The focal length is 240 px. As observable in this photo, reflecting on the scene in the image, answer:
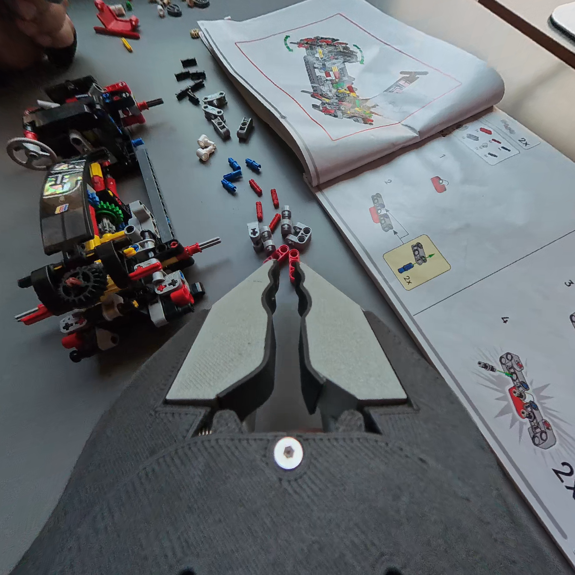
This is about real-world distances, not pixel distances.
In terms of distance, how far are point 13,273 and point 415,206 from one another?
0.308 metres

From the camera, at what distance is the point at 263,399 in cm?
7.5

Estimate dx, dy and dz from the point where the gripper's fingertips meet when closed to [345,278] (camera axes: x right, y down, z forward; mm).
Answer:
(41, 7, 18)

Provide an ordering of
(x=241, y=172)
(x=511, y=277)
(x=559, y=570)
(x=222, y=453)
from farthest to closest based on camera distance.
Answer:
(x=241, y=172), (x=511, y=277), (x=559, y=570), (x=222, y=453)

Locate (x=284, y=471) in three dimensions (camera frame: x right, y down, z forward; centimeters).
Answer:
(-0.1, 3.6, 4.7)

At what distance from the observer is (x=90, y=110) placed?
173 millimetres

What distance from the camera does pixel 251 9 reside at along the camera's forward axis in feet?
1.000

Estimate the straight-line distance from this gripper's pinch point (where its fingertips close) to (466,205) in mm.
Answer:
146

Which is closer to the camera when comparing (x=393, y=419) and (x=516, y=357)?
(x=393, y=419)

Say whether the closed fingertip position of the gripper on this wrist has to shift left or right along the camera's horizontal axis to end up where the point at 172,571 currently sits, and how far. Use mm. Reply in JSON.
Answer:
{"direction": "left", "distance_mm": 17}

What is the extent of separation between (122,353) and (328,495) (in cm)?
16.2

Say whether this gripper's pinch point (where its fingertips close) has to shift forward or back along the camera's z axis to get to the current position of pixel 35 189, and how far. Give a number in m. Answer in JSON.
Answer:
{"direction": "forward", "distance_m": 0.059}

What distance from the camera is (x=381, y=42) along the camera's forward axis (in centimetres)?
25.1

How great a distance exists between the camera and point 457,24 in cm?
27.4

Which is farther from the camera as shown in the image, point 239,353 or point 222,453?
point 239,353

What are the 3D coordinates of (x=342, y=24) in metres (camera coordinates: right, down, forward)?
(0.062, -0.296, 0.272)

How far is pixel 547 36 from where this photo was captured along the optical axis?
26.0cm

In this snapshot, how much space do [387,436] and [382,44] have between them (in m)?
0.352

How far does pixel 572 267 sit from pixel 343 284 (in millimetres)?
153

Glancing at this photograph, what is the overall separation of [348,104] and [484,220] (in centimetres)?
14.9

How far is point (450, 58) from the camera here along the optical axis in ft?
0.727

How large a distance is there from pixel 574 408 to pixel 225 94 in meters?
0.365

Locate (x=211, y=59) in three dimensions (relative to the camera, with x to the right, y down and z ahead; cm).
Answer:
(-8.6, -25.6, 27.1)

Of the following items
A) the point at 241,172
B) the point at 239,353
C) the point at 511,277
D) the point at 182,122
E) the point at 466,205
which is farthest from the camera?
the point at 182,122

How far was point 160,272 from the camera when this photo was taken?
150 mm

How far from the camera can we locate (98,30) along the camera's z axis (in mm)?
296

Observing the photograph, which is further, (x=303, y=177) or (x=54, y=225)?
(x=303, y=177)
